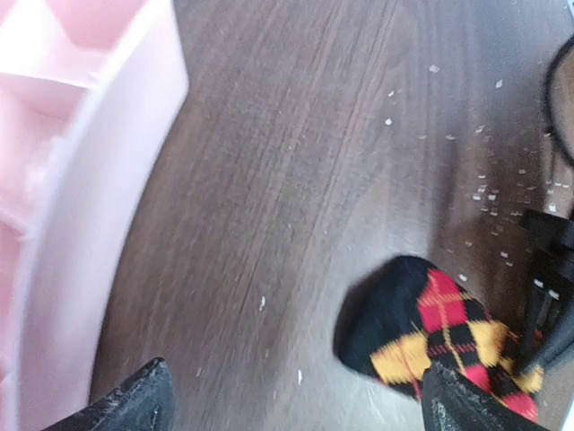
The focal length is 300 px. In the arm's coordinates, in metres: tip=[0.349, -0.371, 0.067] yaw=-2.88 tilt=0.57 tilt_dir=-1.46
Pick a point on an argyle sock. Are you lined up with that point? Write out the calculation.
Argyle sock: pixel (417, 318)
Spot straight below the gripper: (286, 339)
Gap right in the image ≈ 0.073 m
Gap up in the image ≈ 0.009 m
Image right, in the arm's axes = (cos(yaw), sin(yaw)) = (cos(-2.88), sin(-2.88)) = (-0.966, -0.259)
Image up, in the arm's axes = (-sin(yaw), cos(yaw)) = (0.259, -0.966)
Move = gap right × image right + gap up × image up = 0.073 × (-0.966, -0.259) + 0.009 × (0.259, -0.966) = (-0.068, -0.028) m
Target = tip + move = (0.349, -0.371) + (-0.068, -0.028) = (0.281, -0.399) m
Length of the move = √((-0.068)² + (-0.028)²) = 0.074 m
Lined up (within 0.02 m)? 0.074 ≥ 0.02, so no
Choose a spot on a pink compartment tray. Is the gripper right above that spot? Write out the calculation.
Pink compartment tray: pixel (96, 62)
Spot straight below the gripper: (286, 339)
Gap right in the image ≈ -0.138 m
Gap up in the image ≈ 0.174 m
Image right, in the arm's axes = (cos(yaw), sin(yaw)) = (cos(-2.88), sin(-2.88)) = (-0.966, -0.259)
Image up, in the arm's axes = (-sin(yaw), cos(yaw)) = (0.259, -0.966)
Move = gap right × image right + gap up × image up = -0.138 × (-0.966, -0.259) + 0.174 × (0.259, -0.966) = (0.178, -0.132) m
Target = tip + move = (0.349, -0.371) + (0.178, -0.132) = (0.527, -0.503) m
Length of the move = √(0.178² + (-0.132)²) = 0.222 m
Lined up (within 0.02 m)? 0.222 ≥ 0.02, so no
